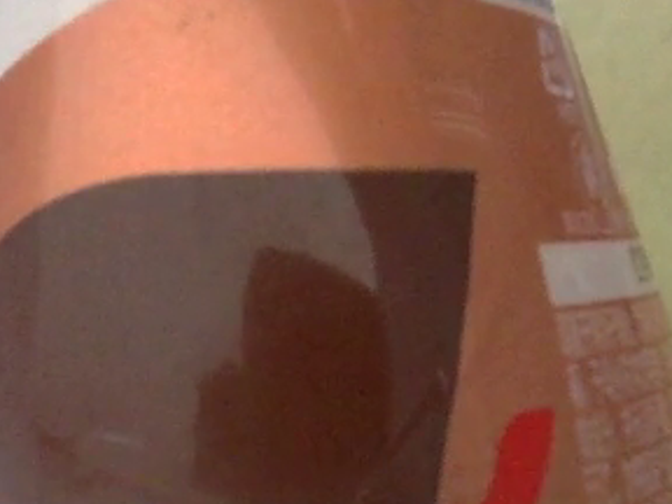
what is distance between the surface at [388, 320] and the brown-label coffee bottle @ [288, 383]
Report lengths in m.
Answer: 0.006 m
Next, the distance between the surface at [542, 50] and the surface at [439, 456]. Report lengths in m.
Answer: That's roughly 0.027 m.
What is the depth value of the surface at [388, 320]? Report lengths in m.
Answer: Depth: 0.049 m.
What's the depth to the surface at [542, 50]? Report lengths in m.
Answer: The depth is 0.059 m.
What is the direct line distance between the surface at [365, 215] and the surface at [222, 395]? Report lengths in m.
Answer: It's about 0.012 m.
